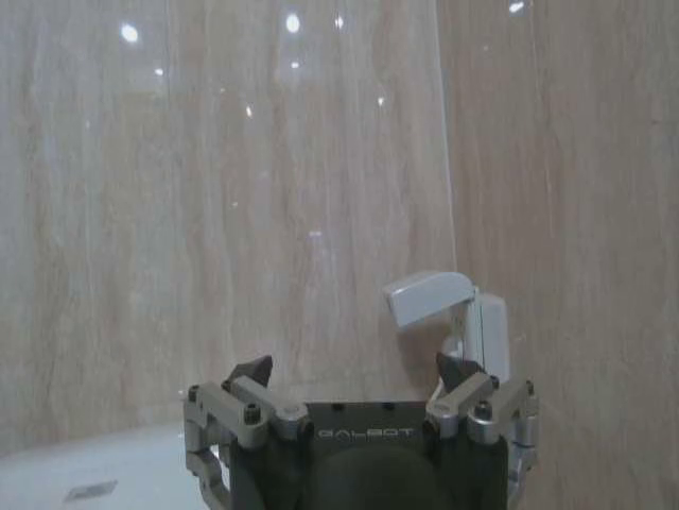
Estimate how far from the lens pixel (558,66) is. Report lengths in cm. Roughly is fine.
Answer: 33 cm.
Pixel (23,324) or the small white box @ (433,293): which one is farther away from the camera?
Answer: Pixel (23,324).
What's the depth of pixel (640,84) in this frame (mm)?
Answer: 251 mm.
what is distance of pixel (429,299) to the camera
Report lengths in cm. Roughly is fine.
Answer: 45 cm.
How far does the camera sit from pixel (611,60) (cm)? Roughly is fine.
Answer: 27 cm.
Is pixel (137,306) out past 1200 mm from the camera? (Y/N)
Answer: N.
